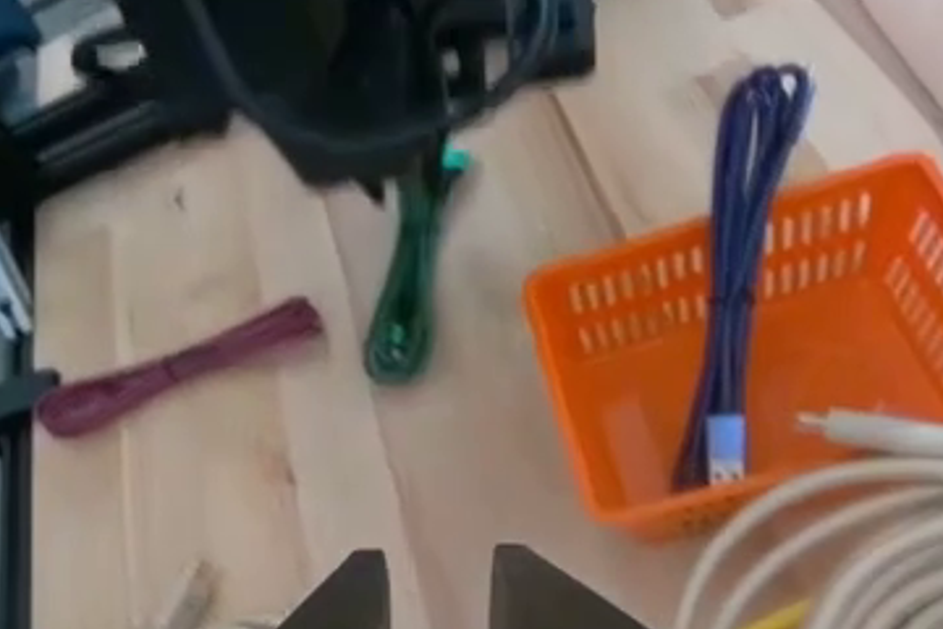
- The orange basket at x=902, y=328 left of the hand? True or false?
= False
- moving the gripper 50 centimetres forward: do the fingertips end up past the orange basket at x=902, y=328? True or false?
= True
